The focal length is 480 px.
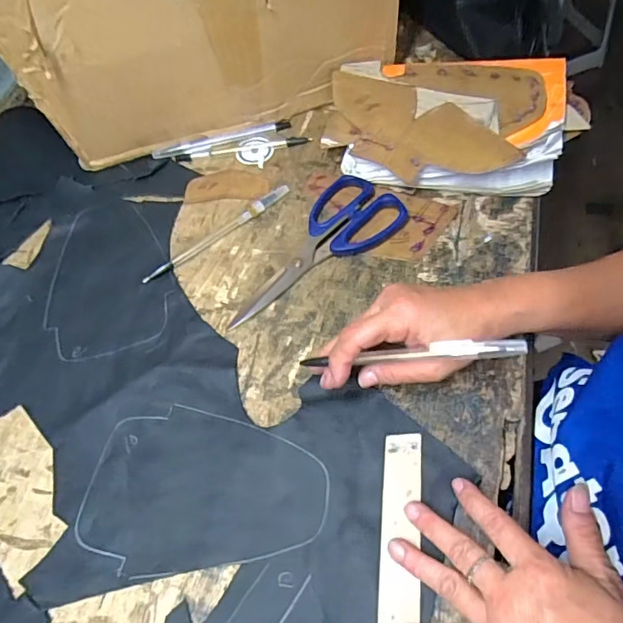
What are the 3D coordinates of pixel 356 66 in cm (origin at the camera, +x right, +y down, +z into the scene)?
(4.7, -24.7, 48.0)

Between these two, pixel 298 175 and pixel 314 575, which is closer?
pixel 314 575

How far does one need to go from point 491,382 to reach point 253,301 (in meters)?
0.207

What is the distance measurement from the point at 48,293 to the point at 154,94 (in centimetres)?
20.3

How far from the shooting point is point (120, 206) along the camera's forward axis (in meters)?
0.492

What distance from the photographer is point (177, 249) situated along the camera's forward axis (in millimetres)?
455

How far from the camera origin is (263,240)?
448 millimetres

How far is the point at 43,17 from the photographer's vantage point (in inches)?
14.93

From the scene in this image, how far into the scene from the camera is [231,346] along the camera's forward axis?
1.294ft

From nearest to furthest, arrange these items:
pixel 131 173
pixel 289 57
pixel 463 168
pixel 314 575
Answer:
1. pixel 314 575
2. pixel 463 168
3. pixel 289 57
4. pixel 131 173

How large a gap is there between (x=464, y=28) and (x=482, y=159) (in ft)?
0.773

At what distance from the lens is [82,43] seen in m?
0.401

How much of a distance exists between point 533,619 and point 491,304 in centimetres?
18.0

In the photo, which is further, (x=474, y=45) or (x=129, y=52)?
(x=474, y=45)

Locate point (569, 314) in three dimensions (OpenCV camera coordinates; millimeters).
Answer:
(181, 2, 317)

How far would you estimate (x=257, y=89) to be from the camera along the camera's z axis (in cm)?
48.2

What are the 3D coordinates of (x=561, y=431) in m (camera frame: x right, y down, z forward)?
(0.157, 0.076, 0.285)

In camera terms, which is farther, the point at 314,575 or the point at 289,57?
the point at 289,57

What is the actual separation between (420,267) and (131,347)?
0.250 metres

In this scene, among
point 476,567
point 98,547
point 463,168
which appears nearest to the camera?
point 476,567

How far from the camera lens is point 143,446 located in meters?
0.364

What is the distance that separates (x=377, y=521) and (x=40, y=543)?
0.228 m

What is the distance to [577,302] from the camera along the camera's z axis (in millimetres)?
315
